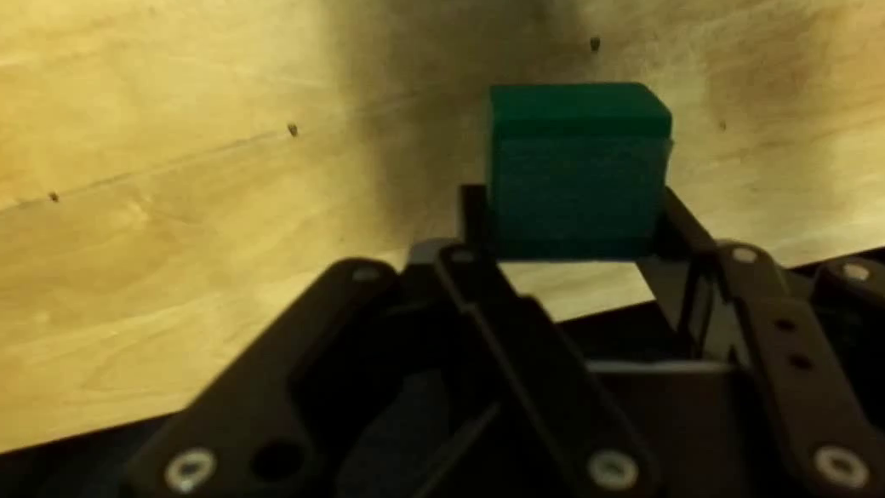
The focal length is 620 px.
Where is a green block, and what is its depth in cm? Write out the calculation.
Location: (580, 134)
Edges: (488, 171), (665, 171)
Span in pixels = 665 - 488 = 177 px
Physical span: about 4.1 cm
Depth = focal length * physical span / span in pixels = 620 * 4.1 / 177 = 14.4 cm
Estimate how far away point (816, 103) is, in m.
0.29
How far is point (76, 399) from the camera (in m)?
0.36
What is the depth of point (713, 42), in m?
0.28
